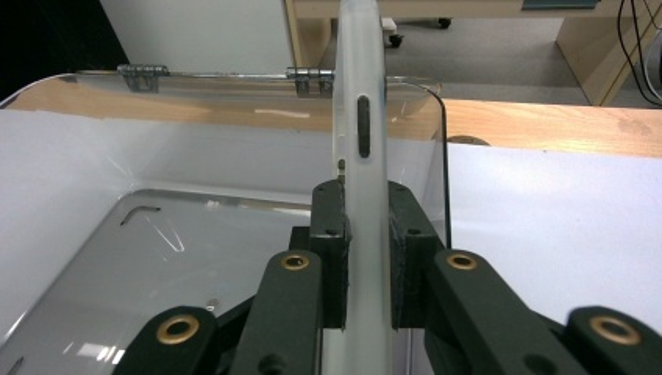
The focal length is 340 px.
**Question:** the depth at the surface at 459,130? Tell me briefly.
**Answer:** Relative to the camera, the surface at 459,130 sits at a depth of 0.320 meters.

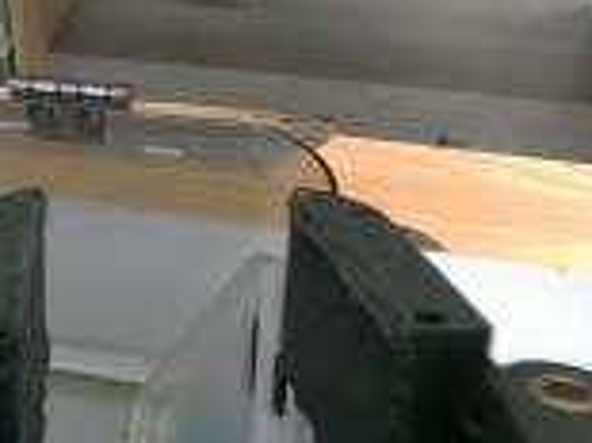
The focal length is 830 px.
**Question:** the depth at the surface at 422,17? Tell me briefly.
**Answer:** Relative to the camera, the surface at 422,17 sits at a depth of 1.857 meters.

